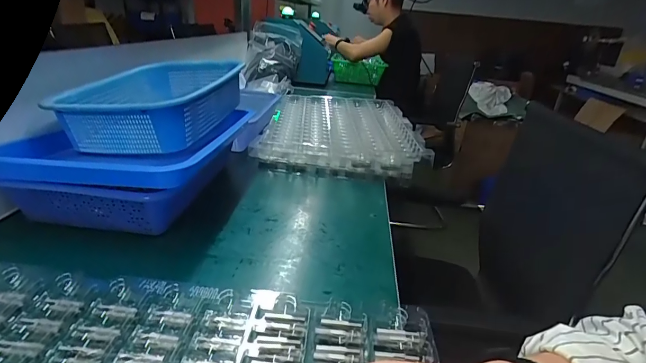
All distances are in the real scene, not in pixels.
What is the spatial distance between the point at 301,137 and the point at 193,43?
3.359 feet

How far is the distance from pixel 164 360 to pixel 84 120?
381 mm

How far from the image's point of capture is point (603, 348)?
0.931ft

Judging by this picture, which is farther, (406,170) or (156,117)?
(406,170)

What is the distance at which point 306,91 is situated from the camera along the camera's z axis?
1734mm

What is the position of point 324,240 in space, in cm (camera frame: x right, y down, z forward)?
(0.2, 9.0, 57.0)

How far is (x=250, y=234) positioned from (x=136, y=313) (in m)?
0.205

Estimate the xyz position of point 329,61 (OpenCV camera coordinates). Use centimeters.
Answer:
(3.2, -63.3, 196.8)

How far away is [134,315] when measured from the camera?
0.388 m

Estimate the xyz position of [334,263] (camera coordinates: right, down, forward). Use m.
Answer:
(0.017, 0.114, 0.519)

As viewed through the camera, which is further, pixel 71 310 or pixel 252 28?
pixel 252 28

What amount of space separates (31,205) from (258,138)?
443mm

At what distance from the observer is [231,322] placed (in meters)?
0.395

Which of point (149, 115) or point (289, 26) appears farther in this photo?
point (289, 26)

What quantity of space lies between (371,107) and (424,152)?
15.70 inches

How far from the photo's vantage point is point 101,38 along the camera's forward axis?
2.343 m

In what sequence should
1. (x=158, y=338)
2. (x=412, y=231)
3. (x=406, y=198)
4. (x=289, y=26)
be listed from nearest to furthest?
(x=158, y=338)
(x=406, y=198)
(x=289, y=26)
(x=412, y=231)

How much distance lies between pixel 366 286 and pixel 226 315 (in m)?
0.177

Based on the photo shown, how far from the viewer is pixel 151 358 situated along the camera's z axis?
348 millimetres

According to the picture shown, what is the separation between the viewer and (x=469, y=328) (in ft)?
1.948

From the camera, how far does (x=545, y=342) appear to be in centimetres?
29.9

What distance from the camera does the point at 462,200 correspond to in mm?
1055

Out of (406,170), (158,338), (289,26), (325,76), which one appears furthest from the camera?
(325,76)
